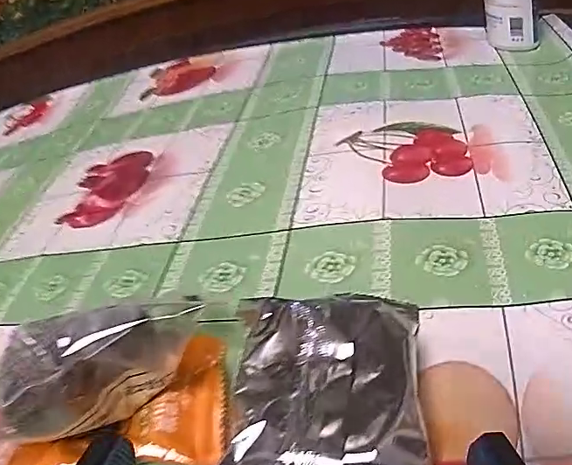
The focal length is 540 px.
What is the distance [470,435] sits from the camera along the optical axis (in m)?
0.16

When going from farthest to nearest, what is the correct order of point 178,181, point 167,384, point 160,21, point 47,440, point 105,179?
point 160,21 → point 105,179 → point 178,181 → point 167,384 → point 47,440

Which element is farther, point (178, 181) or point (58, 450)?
point (178, 181)

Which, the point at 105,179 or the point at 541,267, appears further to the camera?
the point at 105,179

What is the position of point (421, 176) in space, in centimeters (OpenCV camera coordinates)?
(7.1, -3.1, 27.8)

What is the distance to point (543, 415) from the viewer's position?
155mm

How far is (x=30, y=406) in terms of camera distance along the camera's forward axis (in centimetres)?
14.0

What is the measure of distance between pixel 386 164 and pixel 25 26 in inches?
49.23

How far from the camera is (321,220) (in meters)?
0.26

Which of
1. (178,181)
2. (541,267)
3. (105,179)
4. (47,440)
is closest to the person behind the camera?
(47,440)

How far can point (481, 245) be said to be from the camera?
0.23m

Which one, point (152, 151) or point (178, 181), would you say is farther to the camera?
point (152, 151)

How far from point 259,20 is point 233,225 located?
37.60 inches

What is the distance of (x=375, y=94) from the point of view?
1.212 feet

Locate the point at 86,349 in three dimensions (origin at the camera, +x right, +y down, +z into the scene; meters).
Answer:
(-0.061, 0.034, 0.153)

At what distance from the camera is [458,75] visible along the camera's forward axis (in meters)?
0.37

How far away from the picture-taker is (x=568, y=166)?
259 mm

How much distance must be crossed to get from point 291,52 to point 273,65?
1.06 inches

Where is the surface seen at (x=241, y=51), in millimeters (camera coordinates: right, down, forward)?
(-44, -178, 505)

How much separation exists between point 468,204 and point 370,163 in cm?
6.5

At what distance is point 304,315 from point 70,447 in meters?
0.10

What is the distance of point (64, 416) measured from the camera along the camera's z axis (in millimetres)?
149

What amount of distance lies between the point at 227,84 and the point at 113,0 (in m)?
0.90
